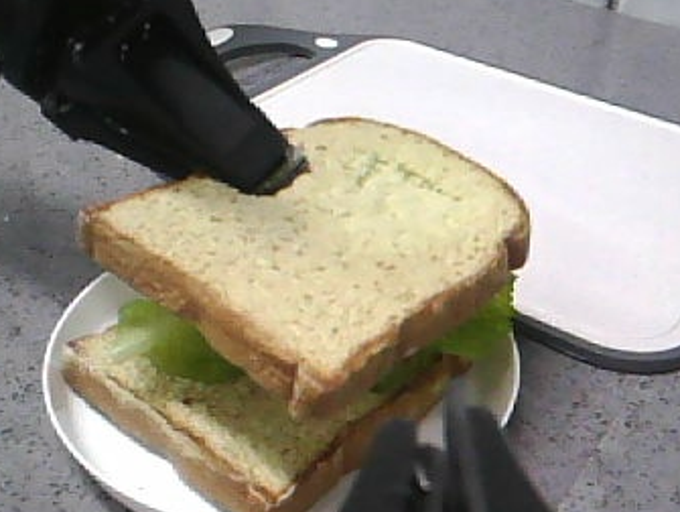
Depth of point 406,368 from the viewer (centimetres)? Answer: The camera is 38.1cm from point 406,368.
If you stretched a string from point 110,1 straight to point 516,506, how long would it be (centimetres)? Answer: ~29.4cm
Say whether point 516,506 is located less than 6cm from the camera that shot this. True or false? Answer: False.
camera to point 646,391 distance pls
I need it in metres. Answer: It's about 0.417m away.
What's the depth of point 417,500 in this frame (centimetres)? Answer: Approximately 9.3cm.
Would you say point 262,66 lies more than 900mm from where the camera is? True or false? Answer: False.
